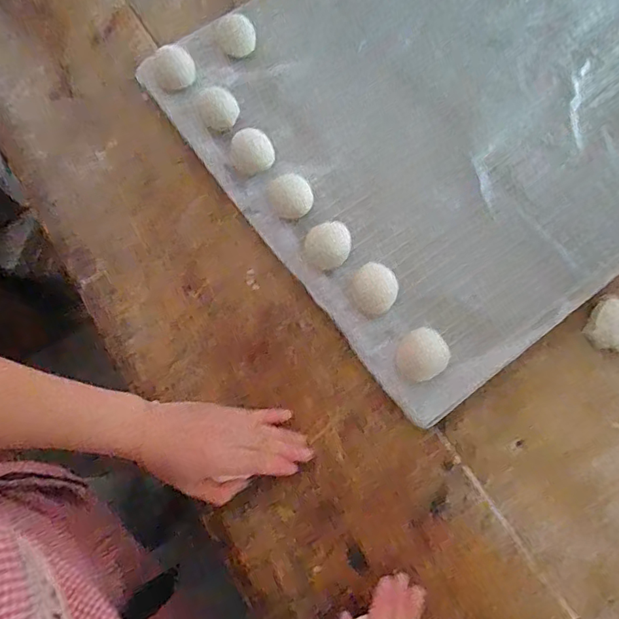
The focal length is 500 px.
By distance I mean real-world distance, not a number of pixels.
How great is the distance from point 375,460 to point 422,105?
1.278 ft

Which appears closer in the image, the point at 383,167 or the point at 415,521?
the point at 415,521

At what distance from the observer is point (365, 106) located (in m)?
0.55

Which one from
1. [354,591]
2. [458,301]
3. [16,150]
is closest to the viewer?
[354,591]

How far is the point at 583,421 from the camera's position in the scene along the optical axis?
0.46 m

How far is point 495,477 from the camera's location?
0.45 meters

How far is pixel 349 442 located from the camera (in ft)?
1.53

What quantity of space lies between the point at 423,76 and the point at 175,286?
1.200 ft

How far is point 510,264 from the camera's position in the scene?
48.9 cm

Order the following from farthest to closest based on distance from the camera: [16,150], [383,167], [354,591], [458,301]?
[16,150]
[383,167]
[458,301]
[354,591]

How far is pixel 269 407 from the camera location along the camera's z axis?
1.539 ft

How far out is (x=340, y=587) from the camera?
42.8cm

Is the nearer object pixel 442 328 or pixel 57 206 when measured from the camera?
pixel 442 328

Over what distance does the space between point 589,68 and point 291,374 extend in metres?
0.49

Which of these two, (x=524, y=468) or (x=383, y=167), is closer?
(x=524, y=468)

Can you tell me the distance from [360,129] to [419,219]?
12.5 centimetres

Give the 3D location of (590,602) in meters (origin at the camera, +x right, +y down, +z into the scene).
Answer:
(0.239, 0.249, 0.418)

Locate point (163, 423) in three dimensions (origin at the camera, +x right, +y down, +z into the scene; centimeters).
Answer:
(-12.7, 9.9, 42.8)

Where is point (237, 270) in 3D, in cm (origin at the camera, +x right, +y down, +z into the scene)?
(-7.5, -4.1, 51.8)

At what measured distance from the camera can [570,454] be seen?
455mm

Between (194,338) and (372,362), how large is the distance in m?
0.18

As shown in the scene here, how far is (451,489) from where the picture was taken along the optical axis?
449 mm
